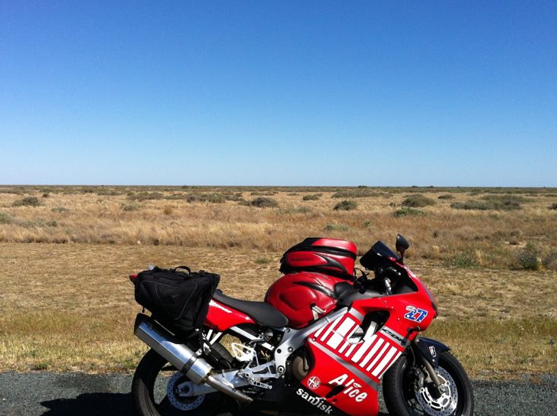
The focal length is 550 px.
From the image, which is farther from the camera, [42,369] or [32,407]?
[42,369]

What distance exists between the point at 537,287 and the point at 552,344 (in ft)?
25.7

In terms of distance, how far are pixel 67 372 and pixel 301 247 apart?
9.46 feet

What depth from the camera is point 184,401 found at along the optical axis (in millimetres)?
4212

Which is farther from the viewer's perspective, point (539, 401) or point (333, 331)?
point (539, 401)

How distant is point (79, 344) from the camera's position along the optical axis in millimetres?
7815

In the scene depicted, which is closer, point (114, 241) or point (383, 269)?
point (383, 269)

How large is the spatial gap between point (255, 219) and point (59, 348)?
28749 mm

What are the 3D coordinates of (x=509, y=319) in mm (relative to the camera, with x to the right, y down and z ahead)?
(4720, 2281, 11506)

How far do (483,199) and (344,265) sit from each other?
202 ft

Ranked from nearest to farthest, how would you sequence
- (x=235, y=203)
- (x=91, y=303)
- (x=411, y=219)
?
(x=91, y=303)
(x=411, y=219)
(x=235, y=203)

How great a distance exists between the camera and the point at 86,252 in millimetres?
21864

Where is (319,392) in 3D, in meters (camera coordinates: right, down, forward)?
(0.29, 1.33, 4.00)

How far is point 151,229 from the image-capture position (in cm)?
2669

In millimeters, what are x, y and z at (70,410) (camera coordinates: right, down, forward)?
(-1722, 1678, 4545)

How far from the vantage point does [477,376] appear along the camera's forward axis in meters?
5.63

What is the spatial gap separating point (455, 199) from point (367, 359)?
64.0m

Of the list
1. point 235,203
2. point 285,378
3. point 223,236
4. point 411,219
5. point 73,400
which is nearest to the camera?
point 285,378

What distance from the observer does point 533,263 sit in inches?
702

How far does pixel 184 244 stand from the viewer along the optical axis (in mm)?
24351

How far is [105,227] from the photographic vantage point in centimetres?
2853

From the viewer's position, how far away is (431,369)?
169 inches

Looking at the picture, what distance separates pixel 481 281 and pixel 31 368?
1315 cm
